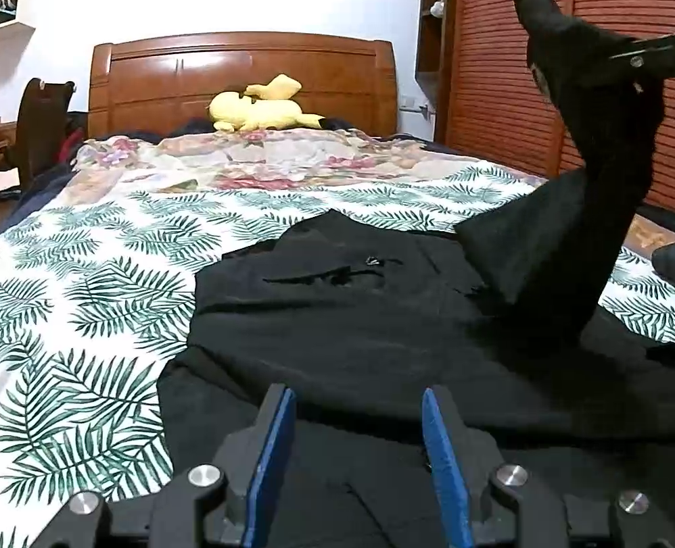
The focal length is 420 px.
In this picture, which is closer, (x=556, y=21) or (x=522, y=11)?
(x=556, y=21)

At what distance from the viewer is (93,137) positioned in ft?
4.916

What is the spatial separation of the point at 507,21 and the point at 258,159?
3.413ft

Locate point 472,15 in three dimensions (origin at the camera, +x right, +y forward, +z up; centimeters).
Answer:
(53.5, 141.0, 107.6)

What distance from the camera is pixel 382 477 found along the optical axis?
0.219 metres

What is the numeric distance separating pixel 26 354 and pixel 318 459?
295mm

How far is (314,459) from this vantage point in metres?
0.231

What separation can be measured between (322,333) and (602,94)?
0.921 feet

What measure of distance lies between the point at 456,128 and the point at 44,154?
158.3 cm

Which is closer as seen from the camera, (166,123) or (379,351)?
(379,351)

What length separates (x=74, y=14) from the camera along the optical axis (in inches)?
53.02

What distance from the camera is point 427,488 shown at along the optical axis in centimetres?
20.9

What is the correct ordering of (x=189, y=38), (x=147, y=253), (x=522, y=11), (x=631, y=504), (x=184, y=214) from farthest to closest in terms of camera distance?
(x=189, y=38), (x=184, y=214), (x=147, y=253), (x=522, y=11), (x=631, y=504)

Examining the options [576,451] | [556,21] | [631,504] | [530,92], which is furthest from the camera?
[530,92]

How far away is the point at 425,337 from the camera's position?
36.8cm

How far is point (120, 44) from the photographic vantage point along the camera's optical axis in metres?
1.473

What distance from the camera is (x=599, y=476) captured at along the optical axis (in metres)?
0.195

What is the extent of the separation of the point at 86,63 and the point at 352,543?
2.062 metres

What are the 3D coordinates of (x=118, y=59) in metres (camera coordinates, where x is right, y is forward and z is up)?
(-0.979, 1.483, 0.952)

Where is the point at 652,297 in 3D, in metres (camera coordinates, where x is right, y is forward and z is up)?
(0.448, 0.470, -0.029)

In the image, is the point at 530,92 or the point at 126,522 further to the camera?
the point at 530,92

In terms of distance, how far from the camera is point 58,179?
1.030m

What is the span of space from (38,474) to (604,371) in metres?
0.429
